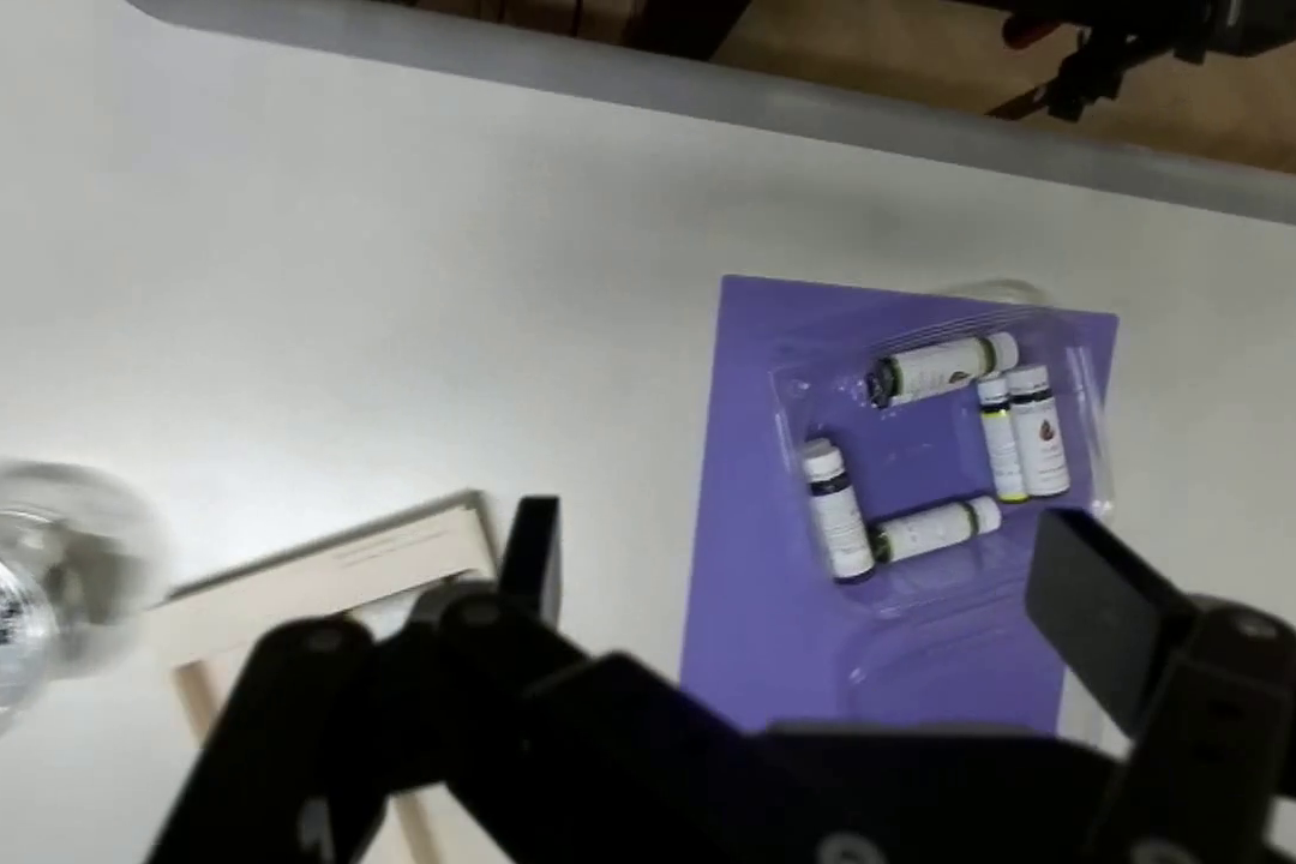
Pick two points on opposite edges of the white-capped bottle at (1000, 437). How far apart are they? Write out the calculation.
True span ≈ 8.1 cm
Opposite edges: (990, 378), (1012, 502)
Apparent span = sqrt((1012 - 990)^2 + (502 - 378)^2) = 126 px
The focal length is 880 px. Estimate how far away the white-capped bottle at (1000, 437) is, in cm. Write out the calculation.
Depth = focal length * true span / apparent span = 880 * 8.1 / 126 = 56.6 cm
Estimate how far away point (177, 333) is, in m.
0.48
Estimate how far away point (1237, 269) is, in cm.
57.5
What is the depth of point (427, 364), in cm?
50.6
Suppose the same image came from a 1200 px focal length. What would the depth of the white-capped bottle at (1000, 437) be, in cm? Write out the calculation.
Depth = focal length * true span / apparent span = 1200 * 8.1 / 126 = 77.1 cm
